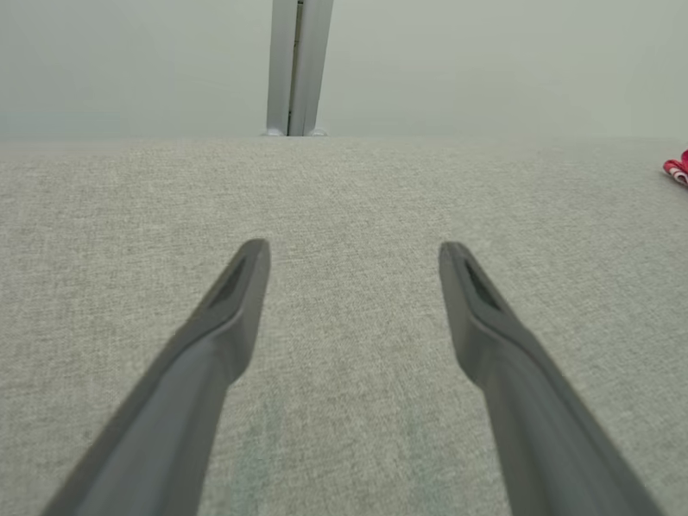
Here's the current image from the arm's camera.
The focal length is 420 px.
What's the distance to the surface at x=32, y=231 from the camera position, in cm? Return JSON.
Answer: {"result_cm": 18.5}
How far from the camera would you say the surface at x=474, y=436 is, in cm? Return JSON.
Answer: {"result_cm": 14.6}
Work out how far the surface at x=243, y=274 is from the camera's viewpoint. Measure in cm. Return JSON.
Answer: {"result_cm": 9.4}
How far does the surface at x=73, y=160 lie from the point of view of this shot, in cm? Return JSON.
Answer: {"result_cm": 24.5}
Give me the range from the camera to the surface at x=652, y=346. Measure in cm. Return JSON.
Answer: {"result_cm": 19.3}
I need to know which is nearer the camera, the surface at x=416, y=246 or the surface at x=426, y=17. Return JSON.
Answer: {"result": "surface at x=416, y=246"}
